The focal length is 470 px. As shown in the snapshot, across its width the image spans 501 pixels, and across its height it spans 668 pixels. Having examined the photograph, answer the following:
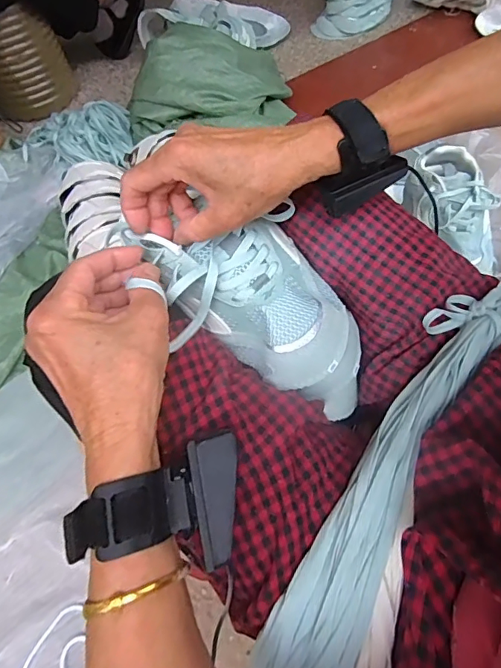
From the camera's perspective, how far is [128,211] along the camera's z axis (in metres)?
0.34

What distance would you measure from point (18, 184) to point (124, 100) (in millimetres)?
349

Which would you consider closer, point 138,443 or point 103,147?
point 138,443

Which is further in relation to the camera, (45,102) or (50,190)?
(45,102)

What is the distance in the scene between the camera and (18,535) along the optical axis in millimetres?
755

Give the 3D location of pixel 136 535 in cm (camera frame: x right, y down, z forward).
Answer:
(-5.6, 9.7, 27.6)

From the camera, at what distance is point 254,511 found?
35.1 centimetres

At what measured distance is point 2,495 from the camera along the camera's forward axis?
0.73m

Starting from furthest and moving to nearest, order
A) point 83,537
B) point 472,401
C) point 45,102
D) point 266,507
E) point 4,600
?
1. point 45,102
2. point 4,600
3. point 266,507
4. point 472,401
5. point 83,537

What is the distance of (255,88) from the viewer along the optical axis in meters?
0.89

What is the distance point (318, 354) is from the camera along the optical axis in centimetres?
37.3

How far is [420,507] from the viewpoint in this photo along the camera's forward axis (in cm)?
30.3

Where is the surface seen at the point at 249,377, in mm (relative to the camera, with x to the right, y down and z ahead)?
(1, 28, 374)

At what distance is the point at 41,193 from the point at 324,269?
763mm

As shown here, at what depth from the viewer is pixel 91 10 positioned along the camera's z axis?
41.73 inches

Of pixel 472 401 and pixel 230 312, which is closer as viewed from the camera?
pixel 472 401

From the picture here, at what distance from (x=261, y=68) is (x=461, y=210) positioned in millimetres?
561

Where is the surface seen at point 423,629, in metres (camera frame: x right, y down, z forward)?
(0.093, 0.148, 0.279)

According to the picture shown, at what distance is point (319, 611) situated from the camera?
0.33 m

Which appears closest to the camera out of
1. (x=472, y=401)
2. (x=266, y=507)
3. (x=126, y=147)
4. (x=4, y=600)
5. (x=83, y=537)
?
(x=83, y=537)

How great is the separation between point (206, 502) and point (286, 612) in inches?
3.63

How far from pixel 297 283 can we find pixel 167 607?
223mm

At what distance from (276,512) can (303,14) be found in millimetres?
1399
